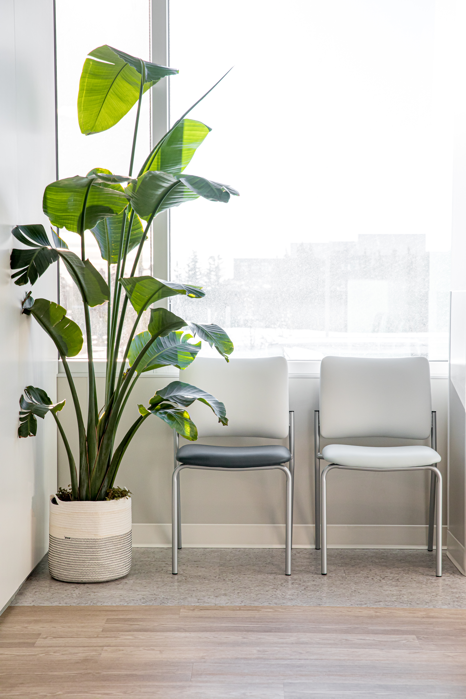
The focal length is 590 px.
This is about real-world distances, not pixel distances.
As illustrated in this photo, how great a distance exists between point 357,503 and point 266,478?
46 cm

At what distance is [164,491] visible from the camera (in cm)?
287

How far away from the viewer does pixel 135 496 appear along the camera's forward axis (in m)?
2.87

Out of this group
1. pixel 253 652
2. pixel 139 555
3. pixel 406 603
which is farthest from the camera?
pixel 139 555

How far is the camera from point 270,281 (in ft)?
9.71

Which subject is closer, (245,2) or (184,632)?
(184,632)

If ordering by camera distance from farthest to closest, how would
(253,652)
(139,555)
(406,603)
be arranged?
(139,555), (406,603), (253,652)

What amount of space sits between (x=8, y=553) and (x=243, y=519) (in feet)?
3.78

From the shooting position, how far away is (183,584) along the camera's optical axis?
239cm

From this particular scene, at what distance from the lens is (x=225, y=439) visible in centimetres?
290

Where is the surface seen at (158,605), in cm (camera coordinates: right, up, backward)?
(-28, -95, -219)

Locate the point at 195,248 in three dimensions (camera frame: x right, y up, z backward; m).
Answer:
(-0.19, 0.51, -2.96)

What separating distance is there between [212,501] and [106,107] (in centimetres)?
184

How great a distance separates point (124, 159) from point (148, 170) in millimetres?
630

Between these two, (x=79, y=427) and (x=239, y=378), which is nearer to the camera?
(x=79, y=427)

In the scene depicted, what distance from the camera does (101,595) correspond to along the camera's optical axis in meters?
2.28

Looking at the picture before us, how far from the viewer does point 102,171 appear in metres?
2.32

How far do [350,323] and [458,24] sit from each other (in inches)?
57.7

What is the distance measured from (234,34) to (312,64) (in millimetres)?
413

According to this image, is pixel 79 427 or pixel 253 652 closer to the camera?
pixel 253 652

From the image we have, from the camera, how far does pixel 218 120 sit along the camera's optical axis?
291cm

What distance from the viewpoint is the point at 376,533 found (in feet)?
9.37

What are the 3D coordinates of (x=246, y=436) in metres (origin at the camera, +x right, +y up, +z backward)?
(0.06, -0.41, -2.77)
